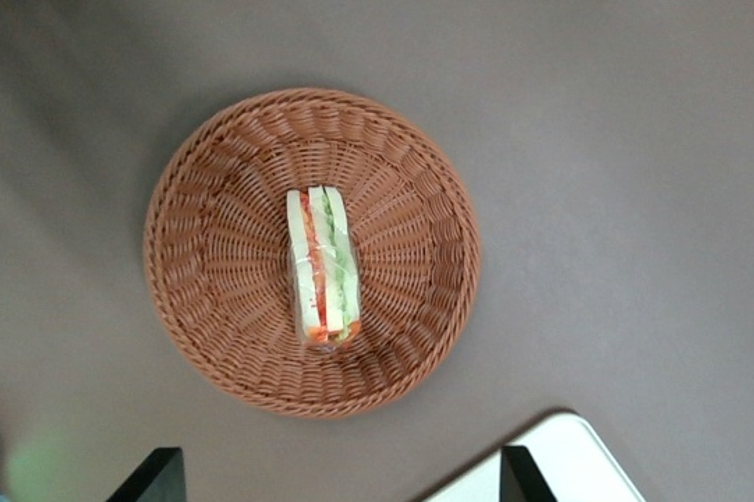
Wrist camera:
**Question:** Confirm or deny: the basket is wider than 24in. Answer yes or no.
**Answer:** No

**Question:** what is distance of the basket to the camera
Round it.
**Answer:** About 20in

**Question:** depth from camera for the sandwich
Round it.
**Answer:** About 17in

